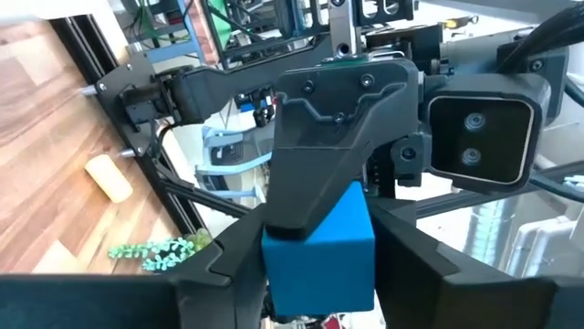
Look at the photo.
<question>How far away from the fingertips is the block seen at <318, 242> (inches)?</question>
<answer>1.2</answer>
